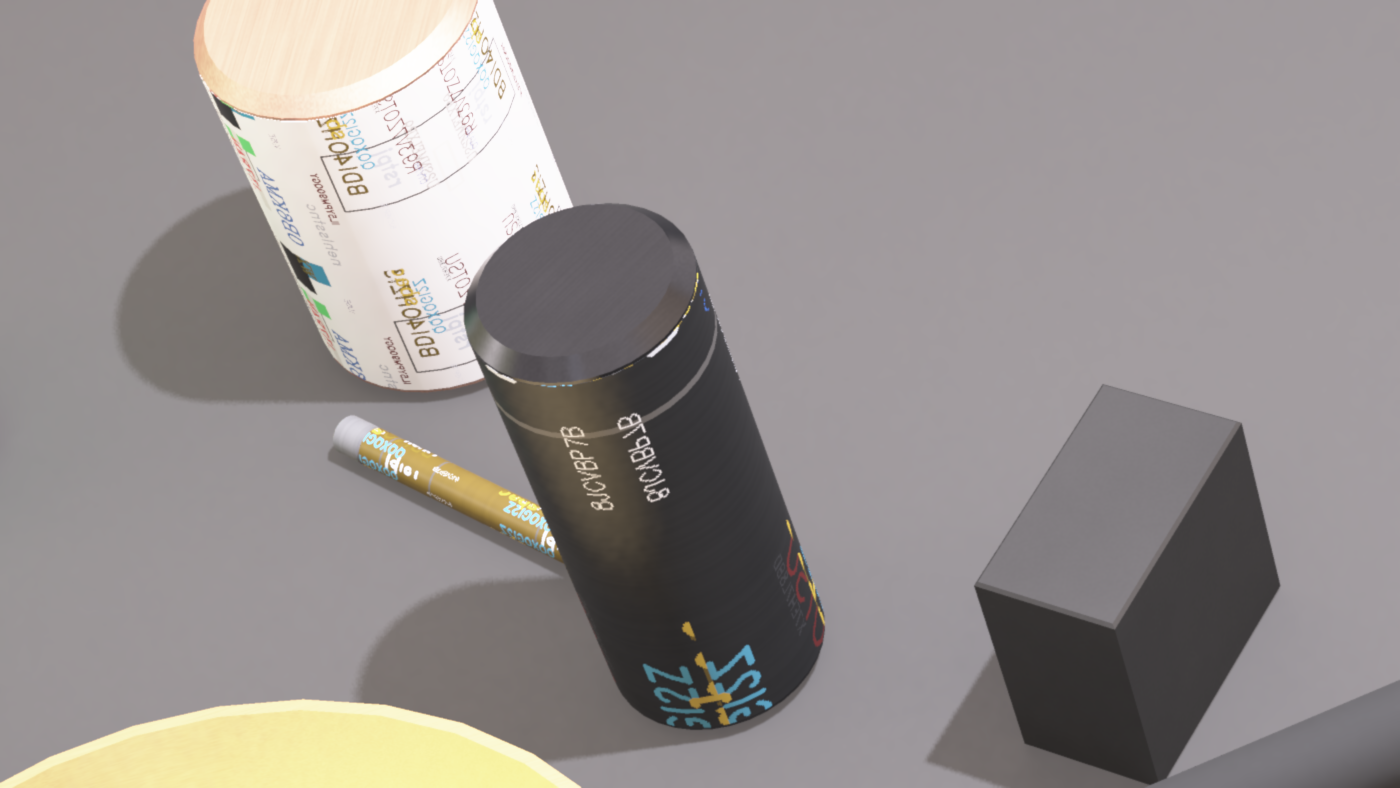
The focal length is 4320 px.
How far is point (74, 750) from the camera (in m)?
1.01
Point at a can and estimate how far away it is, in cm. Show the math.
Pixel: (382, 164)
Edge pixels: (268, 220), (536, 115)
Span in pixels = √((536 - 268)² + (220 - 115)²) = 288 px
Actual span ≈ 7.3 cm
Distance = focal length × actual span / span in pixels = 4320 × 7.3 / 288 = 109.5 cm
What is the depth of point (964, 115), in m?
1.14
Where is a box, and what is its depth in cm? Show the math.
Pixel: (1130, 584)
Edge pixels: (1032, 745), (1226, 418)
Span in pixels = √((1226 - 1032)² + (745 - 418)²) = 380 px
Actual span ≈ 9.0 cm
Distance = focal length × actual span / span in pixels = 4320 × 9.0 / 380 = 102.3 cm
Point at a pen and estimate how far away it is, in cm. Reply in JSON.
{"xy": [445, 483], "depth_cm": 108.6}
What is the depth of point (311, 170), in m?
1.06
